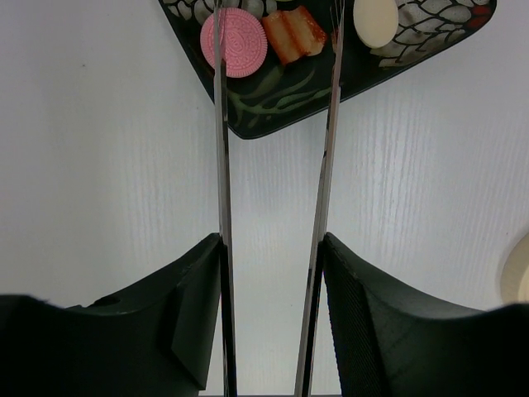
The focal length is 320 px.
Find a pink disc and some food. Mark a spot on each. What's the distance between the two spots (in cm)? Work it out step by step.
Pink disc: pixel (246, 45), depth: about 21.1 cm
Food: pixel (294, 35), depth: about 21.1 cm
Gap in the image plane: about 3.2 cm
Depth gap = 21.1 - 21.1 = 0.0 cm
Straight-line distance = sqrt(gap in the image plane^2 + depth gap^2) = sqrt(3.2^2 + 0.0^2) = 3.2 cm
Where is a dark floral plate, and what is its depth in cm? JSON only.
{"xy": [276, 97], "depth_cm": 22.2}
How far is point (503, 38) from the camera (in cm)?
23.1
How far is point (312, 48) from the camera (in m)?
0.215
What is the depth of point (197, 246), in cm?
12.8
